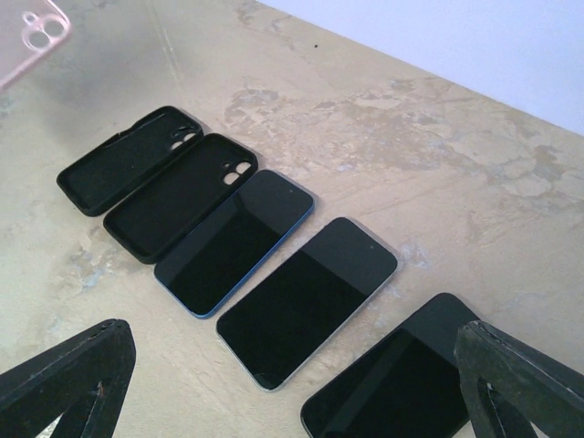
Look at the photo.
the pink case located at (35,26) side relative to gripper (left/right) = Left.
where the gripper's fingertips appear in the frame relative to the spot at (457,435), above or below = Above.
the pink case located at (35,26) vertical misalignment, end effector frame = Up by 8.6 cm.
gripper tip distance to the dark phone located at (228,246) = 22.4 cm.
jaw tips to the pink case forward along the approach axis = 29.4 cm.
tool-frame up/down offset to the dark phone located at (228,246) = Down by 8.8 cm.
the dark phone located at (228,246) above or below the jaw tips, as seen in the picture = Above.
